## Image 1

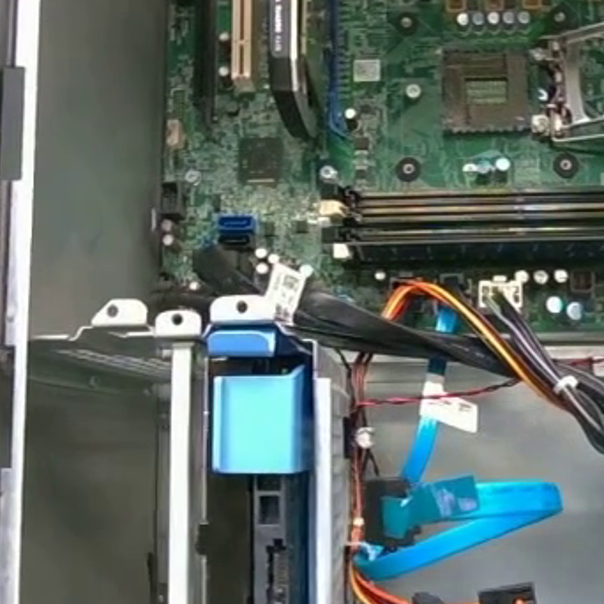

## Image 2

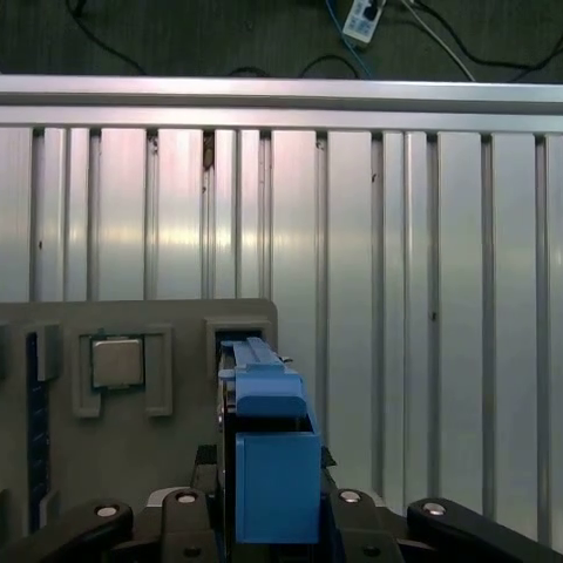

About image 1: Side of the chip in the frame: right.
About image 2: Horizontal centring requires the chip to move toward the right.
